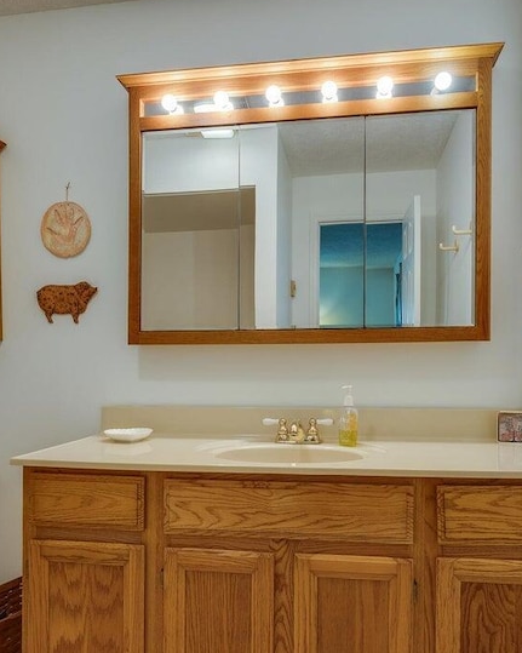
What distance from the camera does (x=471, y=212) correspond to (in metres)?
2.06

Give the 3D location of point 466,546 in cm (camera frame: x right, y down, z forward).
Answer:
(55, 59, 152)

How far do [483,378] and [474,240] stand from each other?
49 centimetres

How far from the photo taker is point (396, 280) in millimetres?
2063

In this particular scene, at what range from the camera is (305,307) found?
2.12m

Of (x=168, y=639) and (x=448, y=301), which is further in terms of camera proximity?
(x=448, y=301)

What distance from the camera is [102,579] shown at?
1667 mm

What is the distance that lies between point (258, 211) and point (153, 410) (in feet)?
2.75

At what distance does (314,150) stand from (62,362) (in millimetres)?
1267

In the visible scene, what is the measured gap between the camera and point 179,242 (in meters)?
2.21

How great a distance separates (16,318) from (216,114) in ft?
3.68

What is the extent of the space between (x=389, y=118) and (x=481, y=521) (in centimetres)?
139

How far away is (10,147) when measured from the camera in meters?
2.42

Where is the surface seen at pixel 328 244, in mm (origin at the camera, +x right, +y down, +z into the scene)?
(244, -292, 2108)

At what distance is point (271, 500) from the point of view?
1.60 m

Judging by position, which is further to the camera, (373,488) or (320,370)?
(320,370)

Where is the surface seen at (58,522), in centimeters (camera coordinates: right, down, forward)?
(-59, 58, 170)

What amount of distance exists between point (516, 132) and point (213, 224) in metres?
1.12

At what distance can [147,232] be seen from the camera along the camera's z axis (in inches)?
88.3

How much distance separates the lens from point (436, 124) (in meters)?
2.09

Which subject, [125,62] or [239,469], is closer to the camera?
[239,469]
